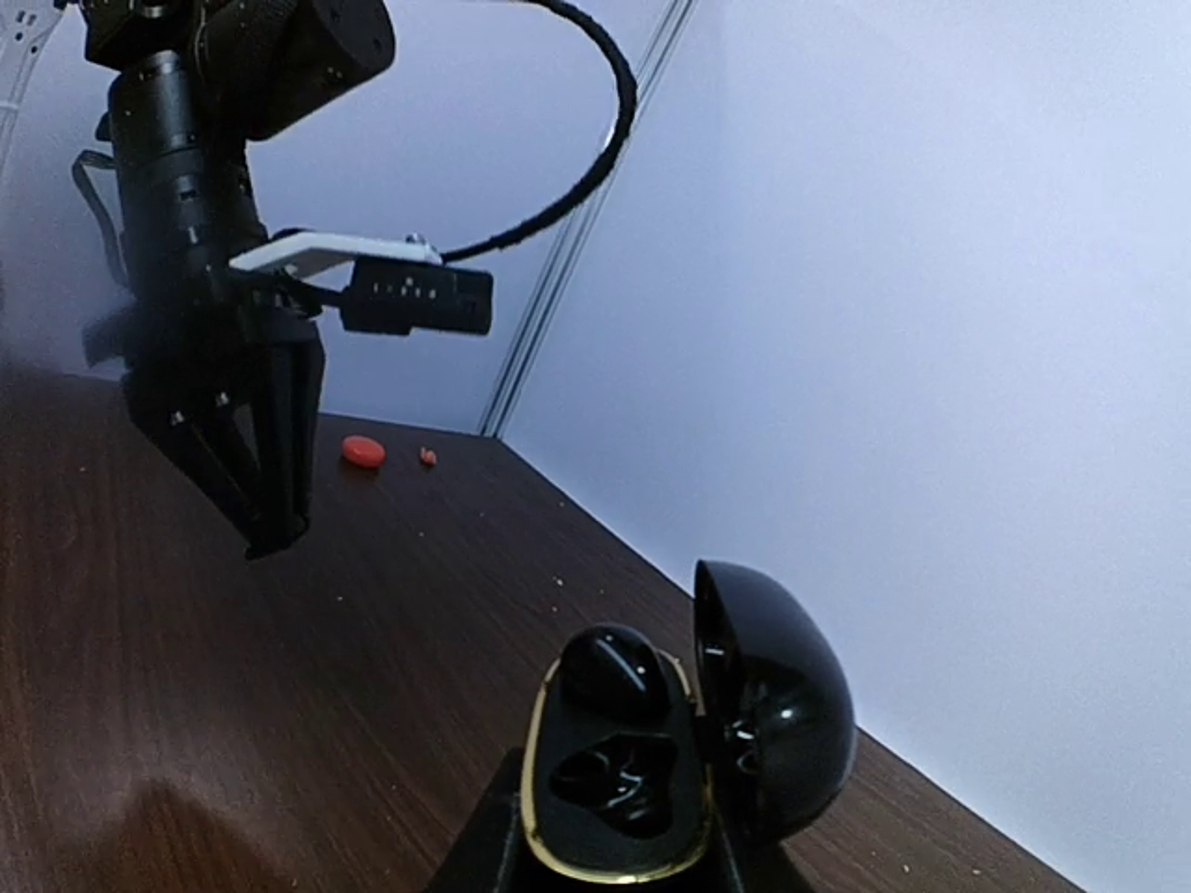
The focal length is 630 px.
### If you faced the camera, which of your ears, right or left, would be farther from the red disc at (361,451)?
left

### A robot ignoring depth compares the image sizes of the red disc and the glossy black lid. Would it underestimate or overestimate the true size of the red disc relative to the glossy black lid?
underestimate

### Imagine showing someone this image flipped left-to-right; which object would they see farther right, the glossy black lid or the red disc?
the red disc

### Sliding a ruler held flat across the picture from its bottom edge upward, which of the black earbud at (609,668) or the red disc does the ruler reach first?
the black earbud

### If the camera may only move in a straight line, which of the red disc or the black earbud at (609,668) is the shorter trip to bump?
the black earbud

